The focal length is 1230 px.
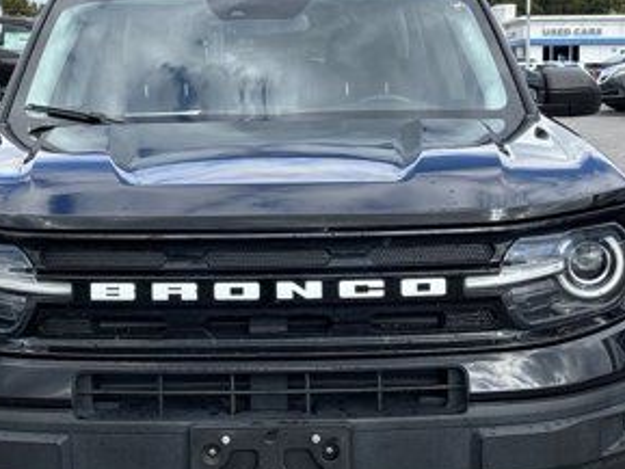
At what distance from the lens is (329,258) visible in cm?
272

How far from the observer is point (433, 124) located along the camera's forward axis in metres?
3.57

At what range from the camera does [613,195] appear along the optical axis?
2.91 meters

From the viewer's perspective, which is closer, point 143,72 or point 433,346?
point 433,346

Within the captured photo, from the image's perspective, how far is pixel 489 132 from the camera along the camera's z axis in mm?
3452

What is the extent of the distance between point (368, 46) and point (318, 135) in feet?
2.56

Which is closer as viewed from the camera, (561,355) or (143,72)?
(561,355)

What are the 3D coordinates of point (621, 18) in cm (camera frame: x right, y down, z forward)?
(1788, -1253, 7145)

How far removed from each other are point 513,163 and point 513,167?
0.05 metres

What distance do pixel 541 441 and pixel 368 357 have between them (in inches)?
16.1

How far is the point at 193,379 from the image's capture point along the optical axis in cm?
268

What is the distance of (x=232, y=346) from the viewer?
2689 millimetres

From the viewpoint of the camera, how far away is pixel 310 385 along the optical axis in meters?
2.69

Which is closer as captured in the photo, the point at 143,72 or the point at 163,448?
the point at 163,448

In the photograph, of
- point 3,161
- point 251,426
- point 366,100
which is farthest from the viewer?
point 366,100

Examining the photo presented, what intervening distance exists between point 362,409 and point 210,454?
34 cm

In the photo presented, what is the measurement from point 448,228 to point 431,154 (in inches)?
15.1

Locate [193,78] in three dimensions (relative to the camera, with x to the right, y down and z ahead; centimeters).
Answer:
(-38, -50, 389)

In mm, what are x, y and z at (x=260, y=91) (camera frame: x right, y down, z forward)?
(-163, -449, 3846)

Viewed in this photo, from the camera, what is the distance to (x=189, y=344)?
2.69 metres

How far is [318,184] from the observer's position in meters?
2.81

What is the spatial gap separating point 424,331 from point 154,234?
63 centimetres

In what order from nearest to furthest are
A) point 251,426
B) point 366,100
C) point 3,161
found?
point 251,426 < point 3,161 < point 366,100
